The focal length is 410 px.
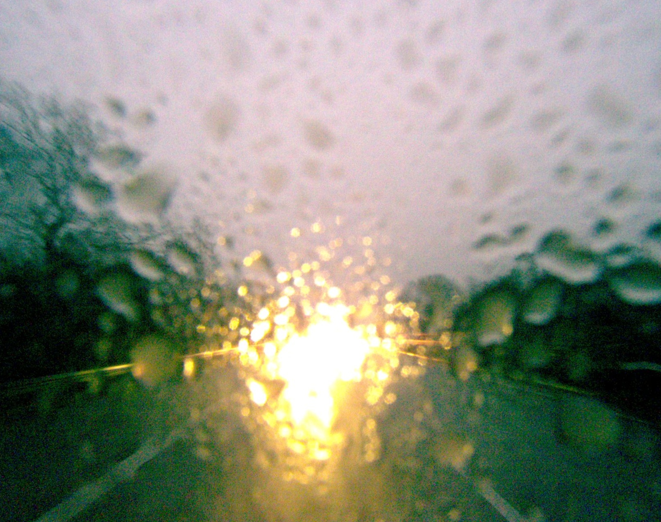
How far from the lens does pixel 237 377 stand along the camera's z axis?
16.1 metres

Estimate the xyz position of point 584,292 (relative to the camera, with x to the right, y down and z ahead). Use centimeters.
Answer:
(3555, 465, 5797)

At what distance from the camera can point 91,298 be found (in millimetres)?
50137

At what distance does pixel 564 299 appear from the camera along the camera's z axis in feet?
215

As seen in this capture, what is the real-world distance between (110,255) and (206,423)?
1435 inches

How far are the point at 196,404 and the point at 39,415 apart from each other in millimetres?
3430

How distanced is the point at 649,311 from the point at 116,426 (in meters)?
56.3

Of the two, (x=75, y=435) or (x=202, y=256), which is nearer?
(x=75, y=435)

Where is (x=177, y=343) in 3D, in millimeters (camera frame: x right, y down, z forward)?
(-10800, 5854, 27823)

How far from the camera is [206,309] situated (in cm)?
7154

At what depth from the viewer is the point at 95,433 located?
682 cm

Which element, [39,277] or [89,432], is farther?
[39,277]

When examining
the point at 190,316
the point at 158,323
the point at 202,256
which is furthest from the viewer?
the point at 202,256

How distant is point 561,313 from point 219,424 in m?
68.3

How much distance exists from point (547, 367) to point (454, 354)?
860 cm

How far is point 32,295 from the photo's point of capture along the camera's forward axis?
40.3 meters

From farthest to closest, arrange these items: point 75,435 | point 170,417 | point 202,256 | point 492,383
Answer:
point 202,256 → point 492,383 → point 170,417 → point 75,435

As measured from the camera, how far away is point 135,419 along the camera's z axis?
313 inches

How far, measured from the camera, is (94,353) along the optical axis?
18.1 m

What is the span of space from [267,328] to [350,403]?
6738cm

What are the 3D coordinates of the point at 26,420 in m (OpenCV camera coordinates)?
(-6.55, 3.40, 8.07)

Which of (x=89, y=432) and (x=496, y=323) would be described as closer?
(x=89, y=432)

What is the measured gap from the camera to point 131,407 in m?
9.56
